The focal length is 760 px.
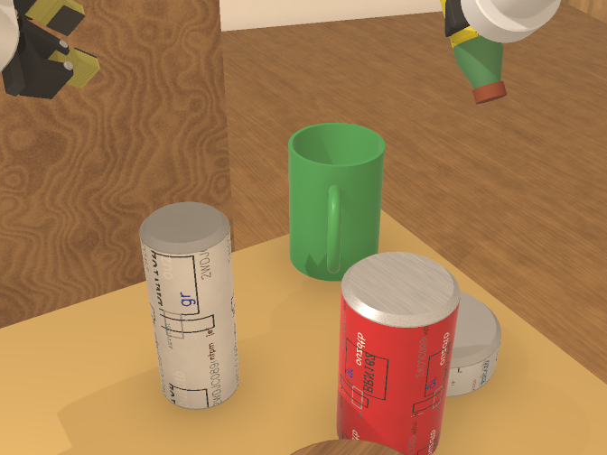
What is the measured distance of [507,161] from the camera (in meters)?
2.57

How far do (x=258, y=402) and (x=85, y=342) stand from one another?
0.14m

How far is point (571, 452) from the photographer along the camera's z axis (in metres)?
0.47

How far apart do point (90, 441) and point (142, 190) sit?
0.55 metres

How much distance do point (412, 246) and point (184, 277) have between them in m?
0.28

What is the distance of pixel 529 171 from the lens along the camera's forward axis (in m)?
2.51

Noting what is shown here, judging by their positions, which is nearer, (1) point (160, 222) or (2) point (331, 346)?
(1) point (160, 222)

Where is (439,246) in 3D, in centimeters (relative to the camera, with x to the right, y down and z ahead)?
(38.7, 5.3, 214.6)

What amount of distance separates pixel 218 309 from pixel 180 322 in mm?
24

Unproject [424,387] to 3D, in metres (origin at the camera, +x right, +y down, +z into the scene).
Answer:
(0.068, 0.090, 0.421)

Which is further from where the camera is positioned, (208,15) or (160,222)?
(208,15)

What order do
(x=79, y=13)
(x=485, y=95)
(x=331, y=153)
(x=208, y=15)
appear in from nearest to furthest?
(x=79, y=13)
(x=331, y=153)
(x=485, y=95)
(x=208, y=15)

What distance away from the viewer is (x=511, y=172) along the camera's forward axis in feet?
8.21

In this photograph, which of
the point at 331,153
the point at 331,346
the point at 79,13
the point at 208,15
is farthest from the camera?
the point at 208,15

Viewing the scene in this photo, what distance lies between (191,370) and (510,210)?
1.96 meters

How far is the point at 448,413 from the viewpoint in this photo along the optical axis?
0.50m

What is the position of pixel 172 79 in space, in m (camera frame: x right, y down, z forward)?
(-0.163, -0.184, 0.942)

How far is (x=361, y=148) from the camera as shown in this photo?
2.049 feet

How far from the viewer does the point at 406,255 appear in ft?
1.44

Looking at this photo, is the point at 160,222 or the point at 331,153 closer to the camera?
the point at 160,222

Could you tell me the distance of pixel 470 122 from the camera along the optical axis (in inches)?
111.28

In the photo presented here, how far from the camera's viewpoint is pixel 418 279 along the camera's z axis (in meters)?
0.42

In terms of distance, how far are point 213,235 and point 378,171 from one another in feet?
0.62
